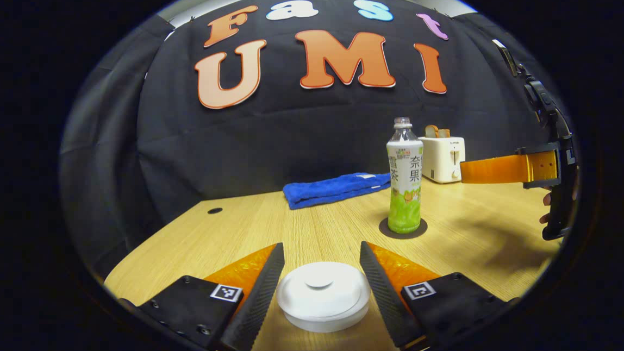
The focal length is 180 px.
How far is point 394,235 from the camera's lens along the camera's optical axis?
273 mm

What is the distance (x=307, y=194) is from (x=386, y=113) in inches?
17.54

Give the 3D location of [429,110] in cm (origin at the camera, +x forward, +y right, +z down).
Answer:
(54.2, 47.5, -30.1)

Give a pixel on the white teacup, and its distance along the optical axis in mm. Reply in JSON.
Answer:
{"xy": [323, 302], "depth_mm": 111}

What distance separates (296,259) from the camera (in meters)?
0.26

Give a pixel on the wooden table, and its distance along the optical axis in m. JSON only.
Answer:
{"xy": [274, 226], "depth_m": 0.393}

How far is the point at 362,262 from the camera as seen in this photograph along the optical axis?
131mm

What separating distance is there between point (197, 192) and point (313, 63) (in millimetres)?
743

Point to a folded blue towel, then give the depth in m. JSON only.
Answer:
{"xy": [336, 188], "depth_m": 0.524}

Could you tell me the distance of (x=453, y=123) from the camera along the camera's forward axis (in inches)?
21.19

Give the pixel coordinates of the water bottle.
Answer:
(404, 185)

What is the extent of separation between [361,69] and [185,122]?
714mm

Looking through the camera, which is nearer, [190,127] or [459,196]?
[459,196]

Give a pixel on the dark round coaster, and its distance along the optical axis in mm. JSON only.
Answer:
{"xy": [420, 229], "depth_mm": 269}

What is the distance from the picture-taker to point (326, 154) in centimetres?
62.3

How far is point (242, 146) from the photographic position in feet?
1.96

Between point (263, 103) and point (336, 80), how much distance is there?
278 mm

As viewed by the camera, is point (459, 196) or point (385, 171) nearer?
point (459, 196)

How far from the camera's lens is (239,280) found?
3.26 inches

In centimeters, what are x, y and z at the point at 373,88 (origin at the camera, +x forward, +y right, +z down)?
(53.9, 22.5, -36.4)

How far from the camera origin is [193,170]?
59.2 centimetres
